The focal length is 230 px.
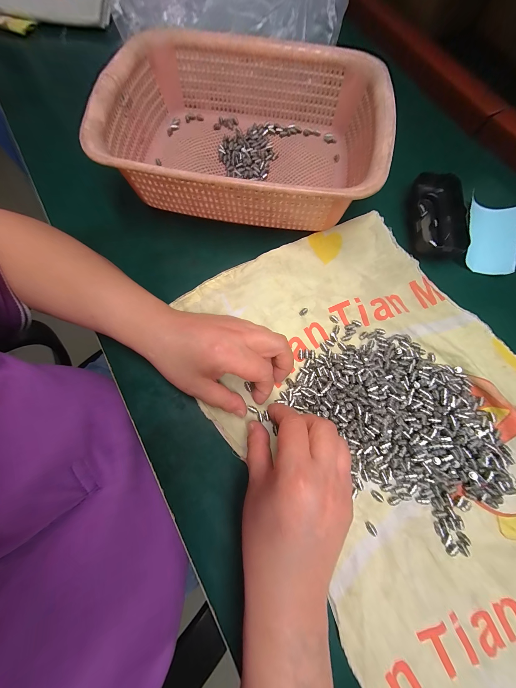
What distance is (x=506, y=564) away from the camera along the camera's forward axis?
0.191m

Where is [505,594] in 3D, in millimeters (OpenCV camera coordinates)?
(203, 206, 186)

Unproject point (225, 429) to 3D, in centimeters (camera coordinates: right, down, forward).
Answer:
(-3.1, 8.2, 21.6)

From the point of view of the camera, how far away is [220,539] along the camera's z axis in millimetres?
191

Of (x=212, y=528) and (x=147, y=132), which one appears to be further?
(x=147, y=132)

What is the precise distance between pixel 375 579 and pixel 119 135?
489 millimetres

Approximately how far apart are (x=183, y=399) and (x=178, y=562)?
0.134m

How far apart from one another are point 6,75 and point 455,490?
104.5 centimetres

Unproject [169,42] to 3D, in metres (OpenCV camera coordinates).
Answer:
(-0.101, -0.346, 0.260)

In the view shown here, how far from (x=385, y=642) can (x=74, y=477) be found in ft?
0.899

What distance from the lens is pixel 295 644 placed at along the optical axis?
0.129 metres

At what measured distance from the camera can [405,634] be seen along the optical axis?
18.0 cm

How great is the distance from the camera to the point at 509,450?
0.214 m

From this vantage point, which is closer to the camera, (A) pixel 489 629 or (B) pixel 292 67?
(A) pixel 489 629

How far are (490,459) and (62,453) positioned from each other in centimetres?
36.2

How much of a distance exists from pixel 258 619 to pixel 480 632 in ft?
0.635

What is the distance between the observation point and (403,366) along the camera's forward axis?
22.9 centimetres

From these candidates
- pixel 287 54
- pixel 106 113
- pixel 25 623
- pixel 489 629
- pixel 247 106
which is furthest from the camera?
pixel 247 106

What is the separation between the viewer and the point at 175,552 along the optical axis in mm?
195

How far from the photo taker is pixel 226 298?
0.247m

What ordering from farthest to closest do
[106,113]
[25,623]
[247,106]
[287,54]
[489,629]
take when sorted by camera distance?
[247,106] > [287,54] > [106,113] > [489,629] > [25,623]

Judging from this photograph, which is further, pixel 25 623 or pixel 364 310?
pixel 364 310

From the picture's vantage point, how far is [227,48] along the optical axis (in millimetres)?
264
